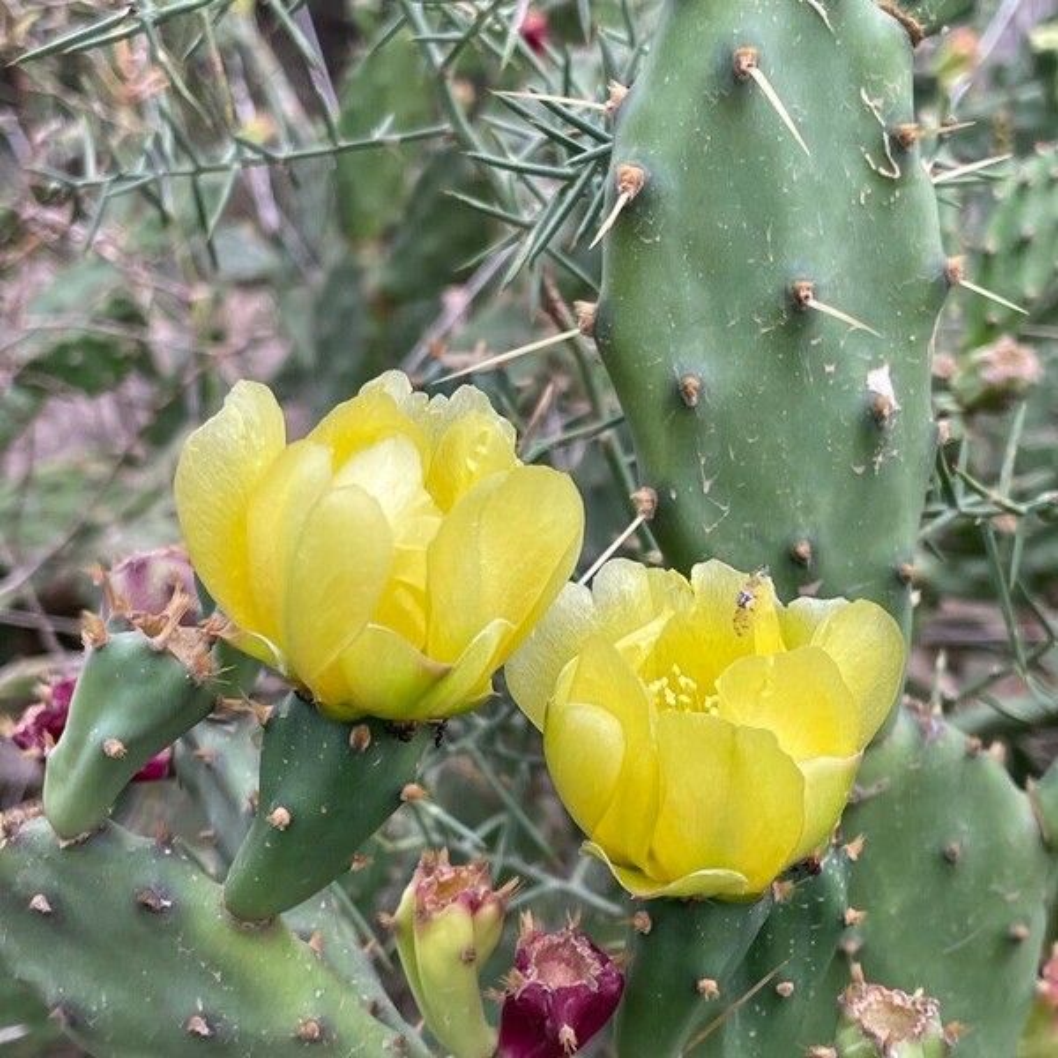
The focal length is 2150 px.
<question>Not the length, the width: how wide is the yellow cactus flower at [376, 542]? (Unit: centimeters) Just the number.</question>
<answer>5.9</answer>
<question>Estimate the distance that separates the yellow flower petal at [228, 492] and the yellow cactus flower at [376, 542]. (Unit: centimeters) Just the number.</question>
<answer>3.0</answer>
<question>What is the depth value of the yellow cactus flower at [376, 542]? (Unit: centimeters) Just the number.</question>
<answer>31.0</answer>
